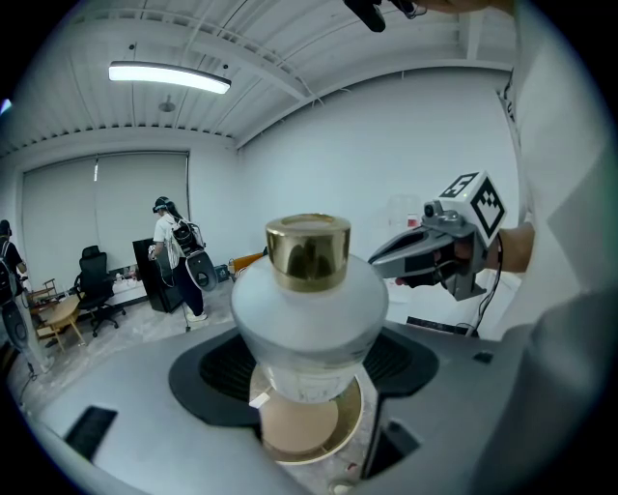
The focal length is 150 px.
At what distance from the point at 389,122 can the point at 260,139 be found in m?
2.325

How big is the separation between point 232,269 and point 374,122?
293.3 cm

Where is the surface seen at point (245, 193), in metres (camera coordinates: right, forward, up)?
(-1.384, 2.948, 1.179)

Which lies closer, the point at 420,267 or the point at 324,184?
the point at 420,267

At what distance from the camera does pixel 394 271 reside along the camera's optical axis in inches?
6.32

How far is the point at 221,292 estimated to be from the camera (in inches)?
89.67

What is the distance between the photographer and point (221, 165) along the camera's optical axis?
260.9cm

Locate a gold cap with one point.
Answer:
(307, 252)

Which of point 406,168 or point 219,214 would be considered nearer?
point 406,168

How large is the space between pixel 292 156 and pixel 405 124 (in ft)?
5.155

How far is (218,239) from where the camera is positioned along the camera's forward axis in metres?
2.814

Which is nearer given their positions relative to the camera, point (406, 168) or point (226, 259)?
point (406, 168)

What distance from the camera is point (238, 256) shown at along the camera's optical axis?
3.160m

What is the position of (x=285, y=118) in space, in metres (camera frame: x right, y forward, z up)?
(-0.392, 1.944, 2.149)

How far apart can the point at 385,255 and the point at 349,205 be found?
5.280 ft

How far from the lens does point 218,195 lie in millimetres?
2693

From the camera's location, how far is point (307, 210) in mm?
2036

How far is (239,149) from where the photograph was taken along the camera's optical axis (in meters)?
2.790
